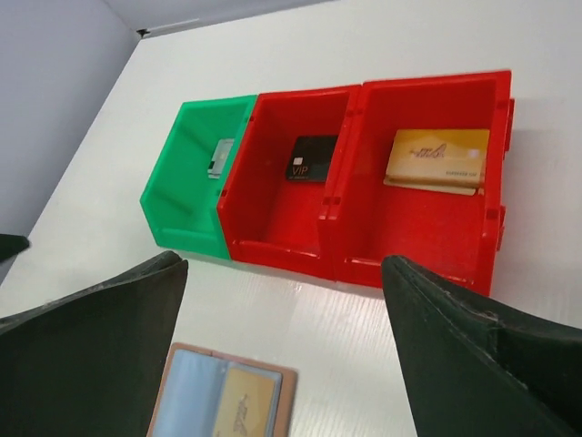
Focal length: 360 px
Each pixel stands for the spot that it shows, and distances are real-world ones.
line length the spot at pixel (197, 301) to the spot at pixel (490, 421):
14.7 inches
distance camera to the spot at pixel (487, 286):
10.0 inches
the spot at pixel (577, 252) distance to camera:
10.5 inches
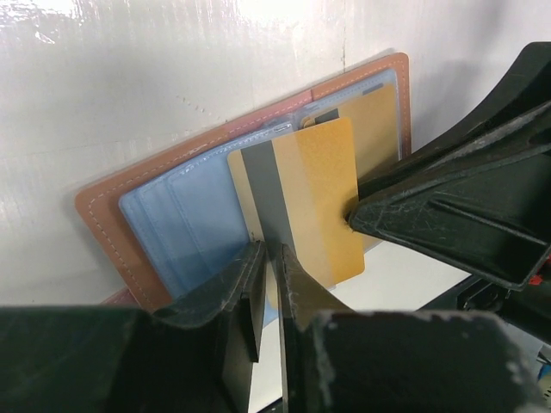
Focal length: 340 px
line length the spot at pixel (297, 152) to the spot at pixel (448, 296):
9.4 inches
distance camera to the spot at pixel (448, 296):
11.8 inches
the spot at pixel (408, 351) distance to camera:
1.3 inches
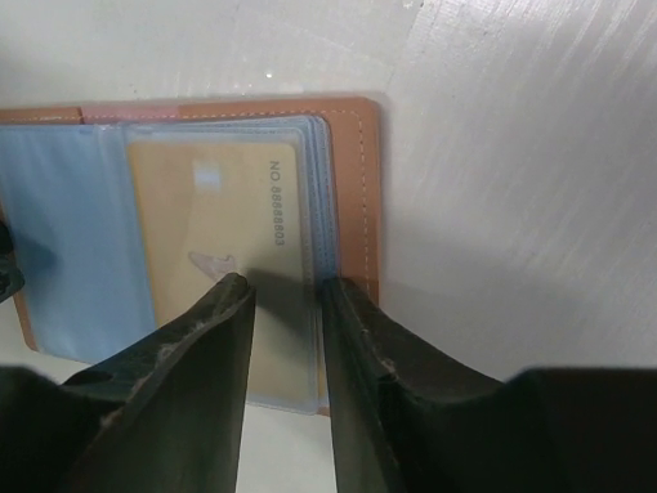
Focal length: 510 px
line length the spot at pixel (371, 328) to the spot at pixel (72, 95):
5.2 inches
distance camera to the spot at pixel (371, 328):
3.9 inches
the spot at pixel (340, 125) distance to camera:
5.4 inches
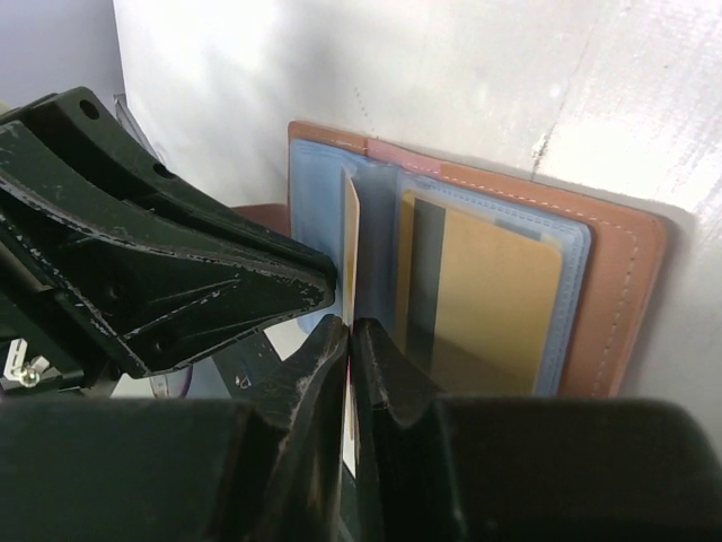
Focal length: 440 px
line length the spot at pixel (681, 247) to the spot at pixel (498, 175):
1.7 inches
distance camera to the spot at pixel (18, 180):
5.0 inches
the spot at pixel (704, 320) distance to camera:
3.2 inches
